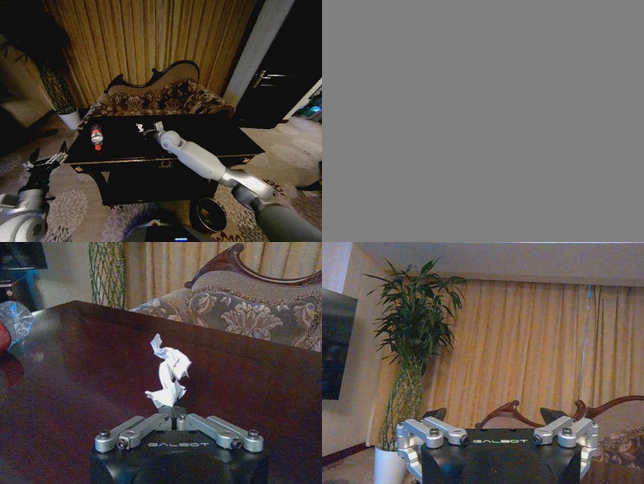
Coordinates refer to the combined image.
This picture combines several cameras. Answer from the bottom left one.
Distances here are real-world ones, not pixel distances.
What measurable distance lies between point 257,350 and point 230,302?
101.0cm

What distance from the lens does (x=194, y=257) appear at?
6.714 feet

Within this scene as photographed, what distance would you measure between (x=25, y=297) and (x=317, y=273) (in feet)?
7.44

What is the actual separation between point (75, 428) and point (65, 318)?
1.102 ft

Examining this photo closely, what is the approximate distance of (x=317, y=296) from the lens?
1112 mm

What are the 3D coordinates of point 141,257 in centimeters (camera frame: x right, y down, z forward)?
(-19.8, -110.7, 229.3)

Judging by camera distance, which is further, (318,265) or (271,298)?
(318,265)

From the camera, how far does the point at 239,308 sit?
4.070 ft

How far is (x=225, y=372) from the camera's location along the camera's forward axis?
288mm

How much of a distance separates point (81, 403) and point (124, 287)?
1841 mm

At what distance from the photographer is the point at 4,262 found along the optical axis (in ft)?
5.92

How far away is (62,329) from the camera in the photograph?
0.43m

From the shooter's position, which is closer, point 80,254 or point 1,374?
point 1,374

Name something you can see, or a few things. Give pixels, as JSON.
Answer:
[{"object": "crumpled white paper scrap", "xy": [168, 370]}, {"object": "dark tabletop", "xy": [67, 393]}]

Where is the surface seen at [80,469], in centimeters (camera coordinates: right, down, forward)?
(-6.4, 8.6, 17.7)

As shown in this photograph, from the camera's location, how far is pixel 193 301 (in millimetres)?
1356

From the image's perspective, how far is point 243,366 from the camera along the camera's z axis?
296 millimetres

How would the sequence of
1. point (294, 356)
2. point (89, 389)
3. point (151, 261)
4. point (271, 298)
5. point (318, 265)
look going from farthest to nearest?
point (151, 261) → point (318, 265) → point (271, 298) → point (294, 356) → point (89, 389)
